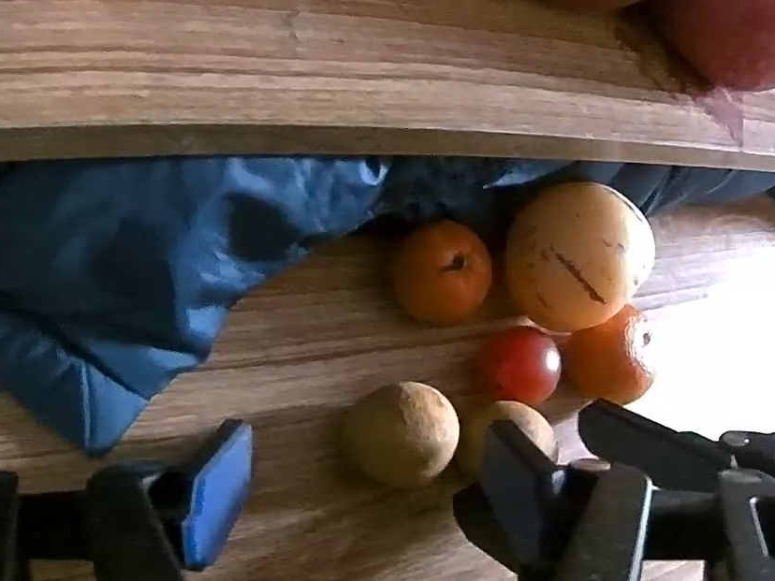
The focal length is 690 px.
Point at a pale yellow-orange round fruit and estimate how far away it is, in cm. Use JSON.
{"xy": [578, 254], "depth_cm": 18.4}
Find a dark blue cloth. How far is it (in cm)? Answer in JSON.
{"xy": [80, 283], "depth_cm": 13.6}
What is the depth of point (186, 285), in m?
0.143
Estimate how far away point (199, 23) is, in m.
0.126
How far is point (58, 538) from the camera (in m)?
0.088
